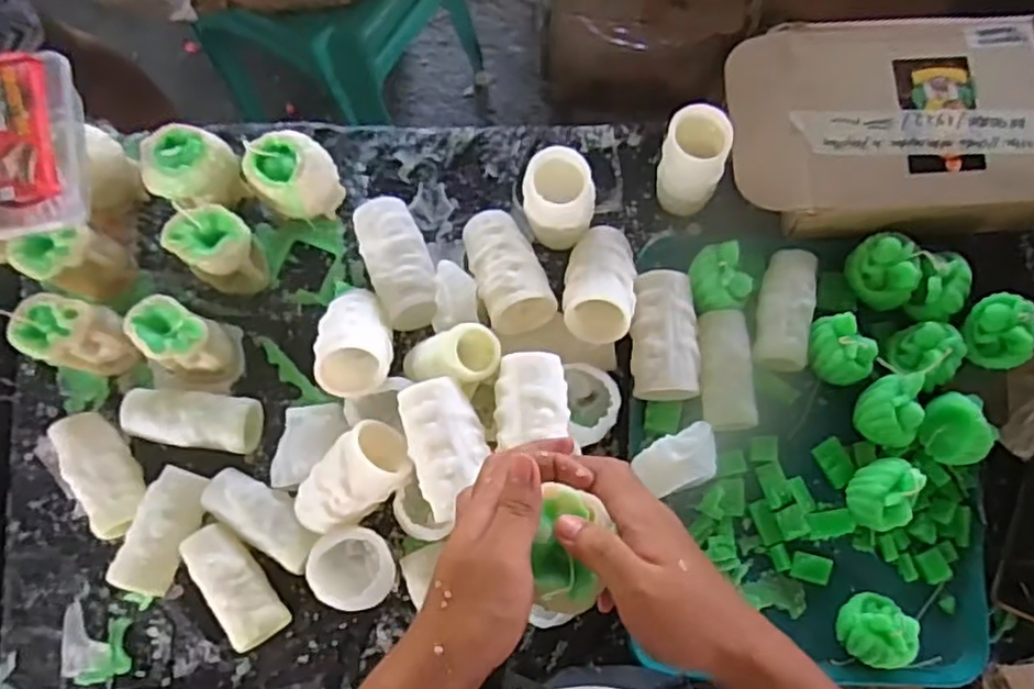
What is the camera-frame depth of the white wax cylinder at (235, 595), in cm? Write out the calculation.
Edge pixels: (197, 529), (267, 640)
Actual span across the view ≈ 12.2 cm
Span in pixels = √((267 - 197)² + (640 - 529)²) = 131 px
Focal length ≈ 720 px
Depth = focal length × actual span / span in pixels = 720 × 12.2 / 131 = 67.1 cm
